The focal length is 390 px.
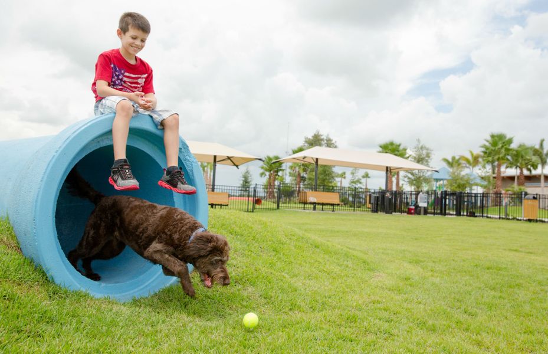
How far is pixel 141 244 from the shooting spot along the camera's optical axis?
12.6ft

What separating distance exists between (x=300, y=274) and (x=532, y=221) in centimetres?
2002

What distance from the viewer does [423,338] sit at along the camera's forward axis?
3.72 m

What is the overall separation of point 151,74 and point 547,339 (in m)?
5.18

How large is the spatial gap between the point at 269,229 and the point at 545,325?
13.4 feet

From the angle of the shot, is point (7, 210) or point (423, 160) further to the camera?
point (423, 160)

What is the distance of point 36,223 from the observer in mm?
3309

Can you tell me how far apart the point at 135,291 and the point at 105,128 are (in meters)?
1.68

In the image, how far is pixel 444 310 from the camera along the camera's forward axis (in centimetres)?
473

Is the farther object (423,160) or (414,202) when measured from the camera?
(423,160)

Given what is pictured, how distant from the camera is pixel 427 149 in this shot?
4900 cm

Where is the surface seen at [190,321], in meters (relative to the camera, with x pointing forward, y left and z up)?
(3.55, 0.76, -1.32)

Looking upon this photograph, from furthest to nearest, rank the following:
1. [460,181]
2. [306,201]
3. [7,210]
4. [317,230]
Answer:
[460,181]
[306,201]
[317,230]
[7,210]

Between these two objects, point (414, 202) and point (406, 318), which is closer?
point (406, 318)

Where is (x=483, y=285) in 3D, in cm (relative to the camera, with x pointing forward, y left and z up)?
(609, -328, -170)

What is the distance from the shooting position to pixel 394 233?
1268 centimetres

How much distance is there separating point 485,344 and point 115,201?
401 cm

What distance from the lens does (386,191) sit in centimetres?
2444

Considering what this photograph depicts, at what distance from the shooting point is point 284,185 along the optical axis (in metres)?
25.3

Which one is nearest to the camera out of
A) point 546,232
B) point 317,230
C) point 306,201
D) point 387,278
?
point 387,278

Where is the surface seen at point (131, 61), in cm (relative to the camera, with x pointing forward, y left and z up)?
(432, 158, 128)

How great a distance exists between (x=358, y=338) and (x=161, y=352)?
1745mm

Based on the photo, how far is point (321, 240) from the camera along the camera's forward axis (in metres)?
7.44
